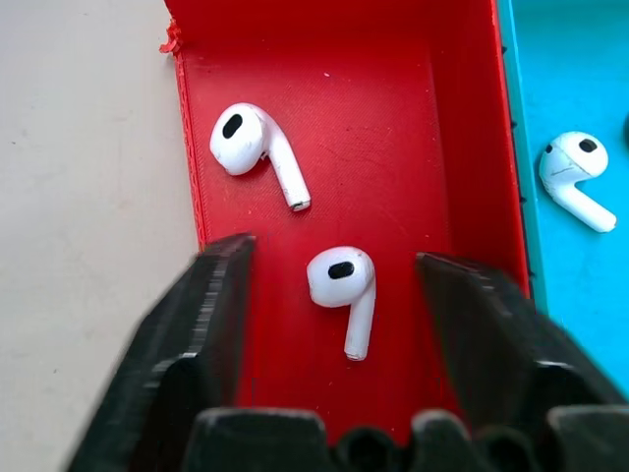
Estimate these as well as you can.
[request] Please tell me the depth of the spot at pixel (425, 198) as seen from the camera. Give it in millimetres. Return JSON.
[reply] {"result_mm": 118}
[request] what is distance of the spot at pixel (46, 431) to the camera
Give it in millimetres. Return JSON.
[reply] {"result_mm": 111}
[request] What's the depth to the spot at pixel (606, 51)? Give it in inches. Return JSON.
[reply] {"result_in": 4.8}
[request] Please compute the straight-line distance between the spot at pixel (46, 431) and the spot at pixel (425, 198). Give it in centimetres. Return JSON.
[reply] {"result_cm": 13.1}
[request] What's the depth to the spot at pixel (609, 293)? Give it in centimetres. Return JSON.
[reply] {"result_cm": 12.0}
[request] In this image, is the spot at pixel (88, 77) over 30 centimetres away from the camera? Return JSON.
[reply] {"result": false}
